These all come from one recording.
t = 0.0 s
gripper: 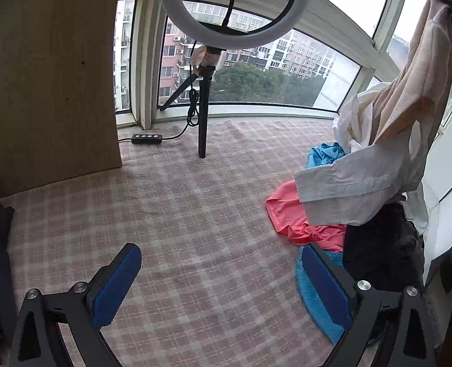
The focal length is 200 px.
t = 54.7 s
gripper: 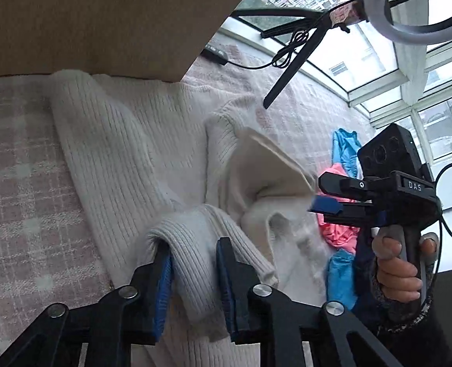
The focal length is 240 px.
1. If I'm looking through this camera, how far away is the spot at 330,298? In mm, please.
344 millimeters
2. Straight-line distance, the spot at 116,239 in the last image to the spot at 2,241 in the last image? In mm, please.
92 millimeters
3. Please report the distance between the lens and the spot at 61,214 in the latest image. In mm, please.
152 millimeters
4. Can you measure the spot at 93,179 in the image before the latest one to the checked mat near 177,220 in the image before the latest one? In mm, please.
176 millimeters
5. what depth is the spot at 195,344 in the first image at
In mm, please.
187 millimeters
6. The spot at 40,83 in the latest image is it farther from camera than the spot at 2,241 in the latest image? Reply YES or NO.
YES
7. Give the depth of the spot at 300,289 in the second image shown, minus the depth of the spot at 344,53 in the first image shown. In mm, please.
-214 millimeters
